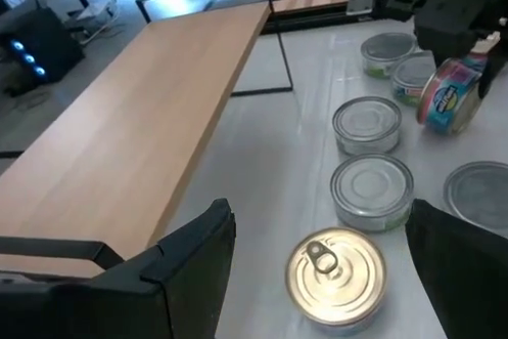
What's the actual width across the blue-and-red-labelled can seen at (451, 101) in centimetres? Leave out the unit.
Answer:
6.3
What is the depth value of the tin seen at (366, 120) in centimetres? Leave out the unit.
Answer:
41.4
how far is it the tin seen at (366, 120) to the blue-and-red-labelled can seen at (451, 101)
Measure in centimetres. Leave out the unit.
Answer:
10.0
